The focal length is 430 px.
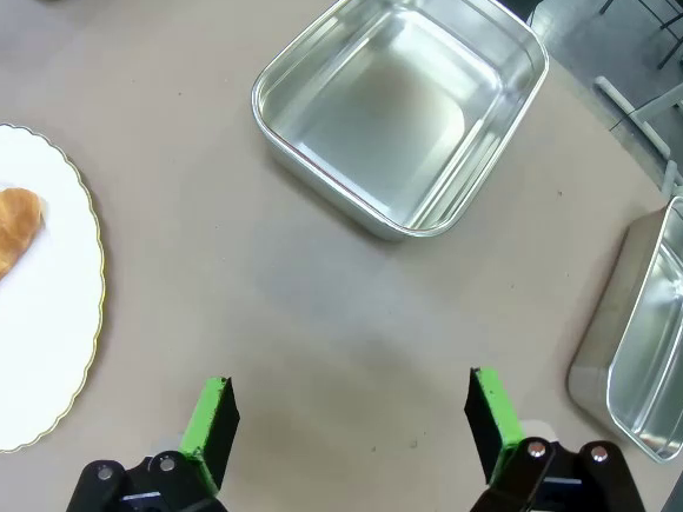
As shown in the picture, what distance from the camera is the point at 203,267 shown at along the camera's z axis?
0.241 metres

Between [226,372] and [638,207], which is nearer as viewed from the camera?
[226,372]

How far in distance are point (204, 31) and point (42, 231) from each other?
0.175m

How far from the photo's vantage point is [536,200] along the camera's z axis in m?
0.285

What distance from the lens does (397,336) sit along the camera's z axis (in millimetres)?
254

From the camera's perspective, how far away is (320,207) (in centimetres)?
25.8

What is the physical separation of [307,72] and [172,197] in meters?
0.113

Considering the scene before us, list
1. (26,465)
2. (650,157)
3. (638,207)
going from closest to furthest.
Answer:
1. (26,465)
2. (638,207)
3. (650,157)

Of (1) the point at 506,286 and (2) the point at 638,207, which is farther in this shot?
(2) the point at 638,207

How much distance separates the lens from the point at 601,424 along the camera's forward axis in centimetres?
27.1

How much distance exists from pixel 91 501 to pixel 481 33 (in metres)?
0.332

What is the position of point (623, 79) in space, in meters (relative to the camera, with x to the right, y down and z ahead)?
(1.283, -0.807, 1.509)

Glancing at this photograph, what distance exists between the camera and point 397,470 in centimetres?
24.1

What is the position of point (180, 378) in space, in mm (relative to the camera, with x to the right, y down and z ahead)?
(-94, 72, 229)

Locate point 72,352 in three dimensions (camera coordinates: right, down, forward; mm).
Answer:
(-156, 55, 207)

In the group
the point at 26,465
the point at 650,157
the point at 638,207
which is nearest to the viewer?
the point at 26,465

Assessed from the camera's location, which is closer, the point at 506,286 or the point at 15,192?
the point at 15,192

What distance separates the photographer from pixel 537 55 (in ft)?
0.810

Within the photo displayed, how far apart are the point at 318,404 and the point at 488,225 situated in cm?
16.0

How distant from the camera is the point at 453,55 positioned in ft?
0.936

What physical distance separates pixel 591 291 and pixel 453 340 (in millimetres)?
123

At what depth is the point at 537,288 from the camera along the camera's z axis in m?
0.275

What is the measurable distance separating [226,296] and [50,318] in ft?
0.367
